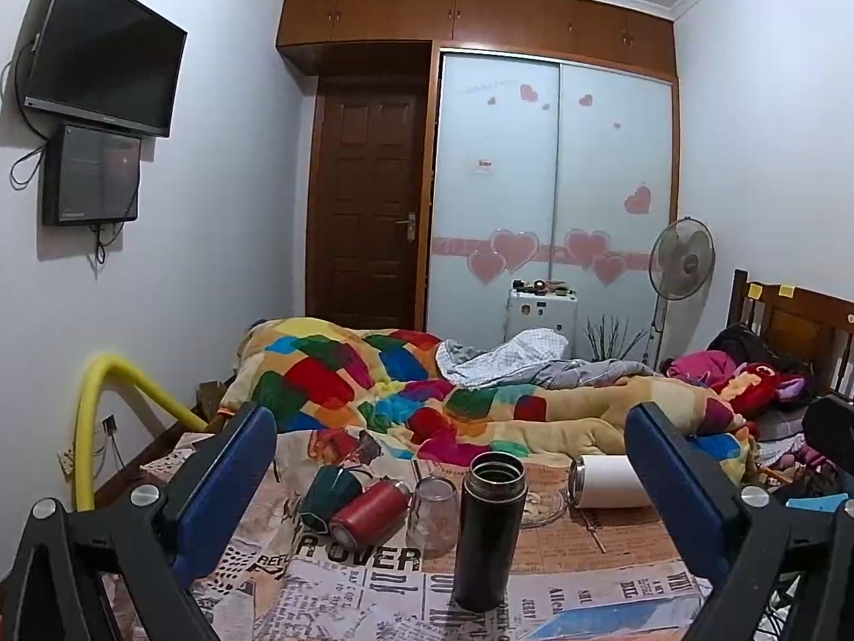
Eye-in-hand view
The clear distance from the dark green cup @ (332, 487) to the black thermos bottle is 19.2 cm.
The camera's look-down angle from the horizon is 16°.
